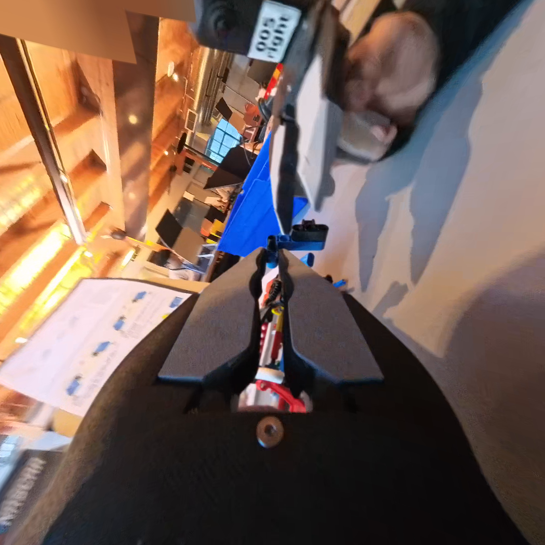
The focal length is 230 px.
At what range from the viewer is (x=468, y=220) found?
0.14 meters

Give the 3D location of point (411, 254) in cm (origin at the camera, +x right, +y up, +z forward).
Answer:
(10.0, 1.3, 16.4)

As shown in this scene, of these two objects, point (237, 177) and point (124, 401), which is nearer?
point (124, 401)

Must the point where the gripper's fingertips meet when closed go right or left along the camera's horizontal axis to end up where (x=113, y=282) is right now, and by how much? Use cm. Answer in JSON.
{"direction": "left", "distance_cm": 42.5}

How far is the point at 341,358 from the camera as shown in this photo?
0.07 m

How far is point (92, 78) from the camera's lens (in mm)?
3528

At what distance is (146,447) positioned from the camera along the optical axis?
4.7 cm

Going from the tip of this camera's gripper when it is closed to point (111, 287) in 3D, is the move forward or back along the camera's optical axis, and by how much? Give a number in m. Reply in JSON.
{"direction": "forward", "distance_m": 0.446}

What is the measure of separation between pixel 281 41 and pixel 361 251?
189 mm

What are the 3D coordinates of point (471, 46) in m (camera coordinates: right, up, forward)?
(0.157, 0.178, 0.180)

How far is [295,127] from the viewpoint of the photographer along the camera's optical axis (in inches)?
7.41

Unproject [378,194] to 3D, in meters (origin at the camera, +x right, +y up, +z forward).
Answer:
(0.106, 0.077, 0.227)

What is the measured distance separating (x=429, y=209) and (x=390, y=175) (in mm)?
75

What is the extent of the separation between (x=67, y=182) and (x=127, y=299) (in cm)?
434.0

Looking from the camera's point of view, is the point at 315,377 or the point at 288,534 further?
the point at 315,377

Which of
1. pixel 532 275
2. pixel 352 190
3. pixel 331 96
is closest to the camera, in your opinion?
pixel 532 275

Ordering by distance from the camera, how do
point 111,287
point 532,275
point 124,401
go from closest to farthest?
point 124,401 → point 532,275 → point 111,287

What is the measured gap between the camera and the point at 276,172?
0.612 ft

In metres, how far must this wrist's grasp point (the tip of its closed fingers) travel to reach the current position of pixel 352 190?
0.18

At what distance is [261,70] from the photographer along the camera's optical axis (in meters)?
4.70

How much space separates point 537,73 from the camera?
0.443 ft

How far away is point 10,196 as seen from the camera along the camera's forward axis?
3.18 meters

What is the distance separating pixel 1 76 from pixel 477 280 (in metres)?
4.45

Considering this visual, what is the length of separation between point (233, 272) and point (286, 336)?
0.04 meters

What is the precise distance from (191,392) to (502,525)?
0.222 feet

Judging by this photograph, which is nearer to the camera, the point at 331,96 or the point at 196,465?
the point at 196,465

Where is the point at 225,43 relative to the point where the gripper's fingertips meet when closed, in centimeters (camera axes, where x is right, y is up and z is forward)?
(-3.6, 16.2, 2.4)
